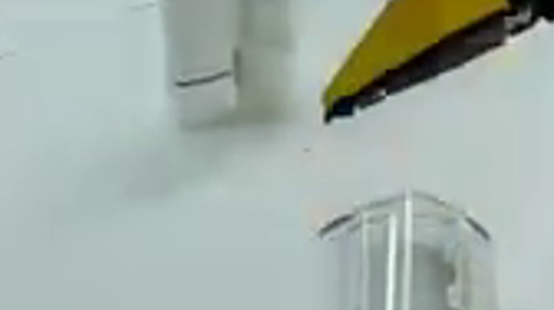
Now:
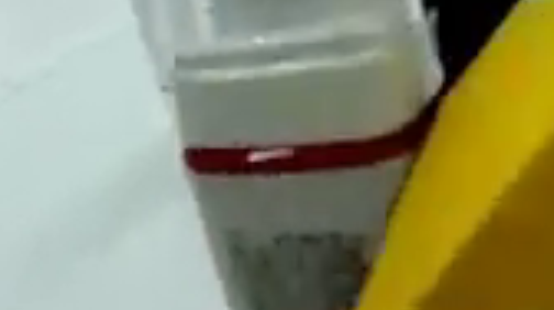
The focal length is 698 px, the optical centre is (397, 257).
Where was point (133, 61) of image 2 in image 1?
[149, 41]
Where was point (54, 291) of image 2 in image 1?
[26, 256]
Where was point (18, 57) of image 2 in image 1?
[29, 8]
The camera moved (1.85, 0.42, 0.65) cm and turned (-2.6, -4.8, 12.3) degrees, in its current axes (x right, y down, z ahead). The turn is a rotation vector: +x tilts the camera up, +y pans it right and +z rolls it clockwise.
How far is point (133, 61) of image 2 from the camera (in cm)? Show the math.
Same point in image 1: (149, 41)
Lens distortion: too large to triangulate
Estimated depth ≈ 53.4 cm
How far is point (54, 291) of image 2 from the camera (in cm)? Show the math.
Same point in image 1: (26, 256)
Lens distortion: too large to triangulate
Estimated depth ≈ 33.3 cm
